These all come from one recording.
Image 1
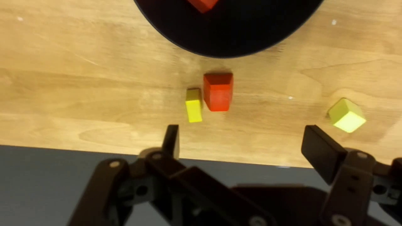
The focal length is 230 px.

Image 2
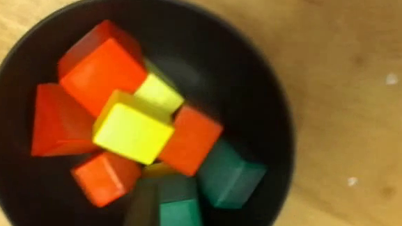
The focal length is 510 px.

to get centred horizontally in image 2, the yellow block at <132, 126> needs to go right.
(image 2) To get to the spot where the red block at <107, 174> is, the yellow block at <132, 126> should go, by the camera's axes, 2.0 cm to the left, 2.8 cm down and 3.0 cm forward.
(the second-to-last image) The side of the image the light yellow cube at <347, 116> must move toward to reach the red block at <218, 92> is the left.
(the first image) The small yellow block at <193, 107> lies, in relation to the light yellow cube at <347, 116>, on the left side of it in the image.
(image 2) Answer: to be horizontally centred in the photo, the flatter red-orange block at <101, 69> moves right.
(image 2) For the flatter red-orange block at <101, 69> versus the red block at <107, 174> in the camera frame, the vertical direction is up.
